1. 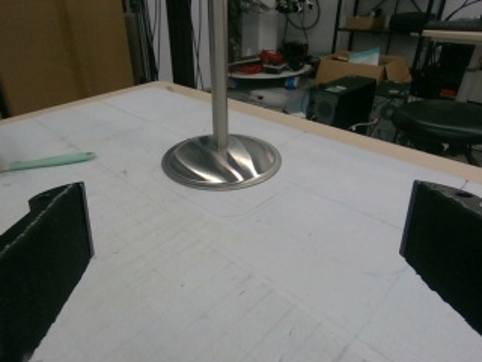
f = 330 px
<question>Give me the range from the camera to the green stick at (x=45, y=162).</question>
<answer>About 0.403m.</answer>
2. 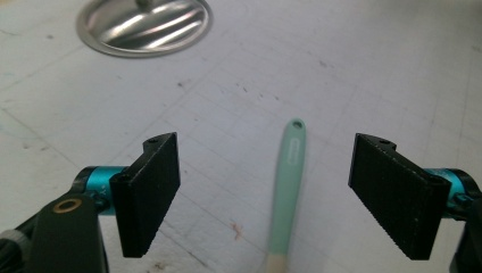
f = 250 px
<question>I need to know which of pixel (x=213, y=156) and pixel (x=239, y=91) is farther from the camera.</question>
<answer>Pixel (x=239, y=91).</answer>
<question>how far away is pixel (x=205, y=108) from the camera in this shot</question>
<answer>About 0.212m.</answer>
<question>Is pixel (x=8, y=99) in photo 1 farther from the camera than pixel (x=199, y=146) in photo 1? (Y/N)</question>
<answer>Y.</answer>
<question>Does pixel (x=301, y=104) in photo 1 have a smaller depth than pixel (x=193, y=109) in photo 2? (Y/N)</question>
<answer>N.</answer>
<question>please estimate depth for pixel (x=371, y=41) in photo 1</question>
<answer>About 3.006m.</answer>
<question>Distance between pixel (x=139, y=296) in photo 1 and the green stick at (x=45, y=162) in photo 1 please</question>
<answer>About 0.275m.</answer>
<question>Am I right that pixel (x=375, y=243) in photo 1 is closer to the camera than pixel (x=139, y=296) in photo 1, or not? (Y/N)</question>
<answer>N.</answer>
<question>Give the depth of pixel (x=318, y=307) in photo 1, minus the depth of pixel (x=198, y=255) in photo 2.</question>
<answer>0.078m.</answer>
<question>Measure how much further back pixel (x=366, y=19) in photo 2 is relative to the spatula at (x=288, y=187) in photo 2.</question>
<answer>About 0.139m.</answer>
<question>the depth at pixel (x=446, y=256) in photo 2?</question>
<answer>About 0.155m.</answer>
